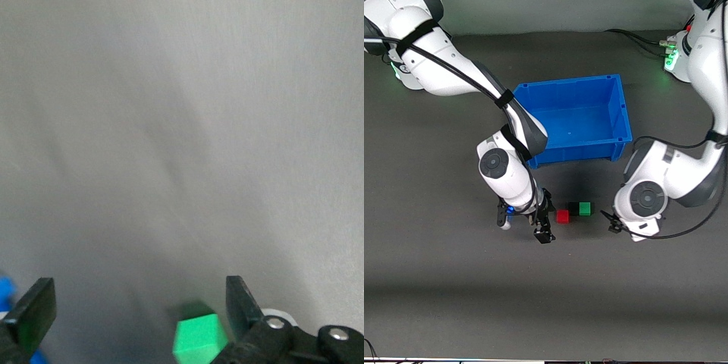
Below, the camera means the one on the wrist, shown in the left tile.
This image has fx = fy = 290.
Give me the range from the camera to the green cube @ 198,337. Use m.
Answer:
Close to 0.237 m.
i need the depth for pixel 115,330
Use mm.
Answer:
Looks like 282 mm.
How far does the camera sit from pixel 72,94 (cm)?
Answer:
Its depth is about 23.9 cm.
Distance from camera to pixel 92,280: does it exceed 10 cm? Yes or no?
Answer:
yes
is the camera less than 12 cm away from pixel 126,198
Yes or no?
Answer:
no
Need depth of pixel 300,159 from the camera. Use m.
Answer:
About 0.222 m from the camera.
